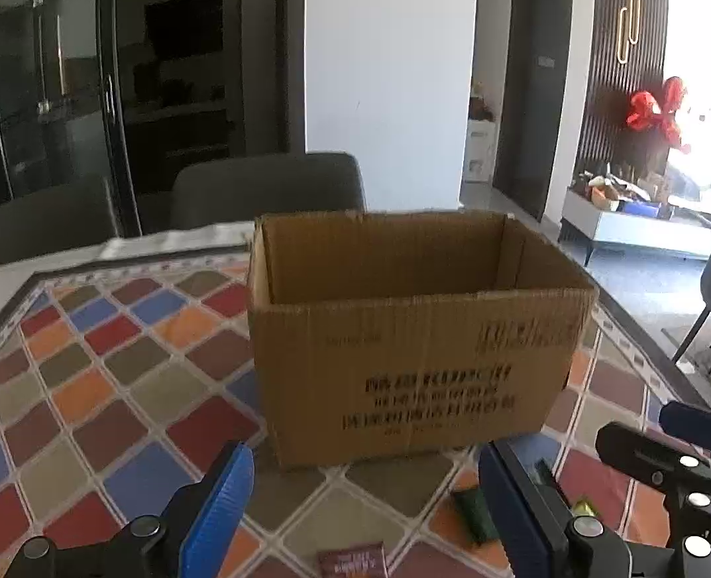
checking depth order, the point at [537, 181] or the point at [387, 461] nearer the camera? The point at [387, 461].
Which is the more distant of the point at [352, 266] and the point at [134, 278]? The point at [134, 278].
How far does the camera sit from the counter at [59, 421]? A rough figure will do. 32 centimeters.
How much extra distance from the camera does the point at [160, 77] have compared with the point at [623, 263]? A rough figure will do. 54 centimeters.
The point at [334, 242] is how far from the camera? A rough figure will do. 35 centimeters.
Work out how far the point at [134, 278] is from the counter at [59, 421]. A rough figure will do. 29 centimeters.
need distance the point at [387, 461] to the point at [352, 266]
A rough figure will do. 17 centimeters.
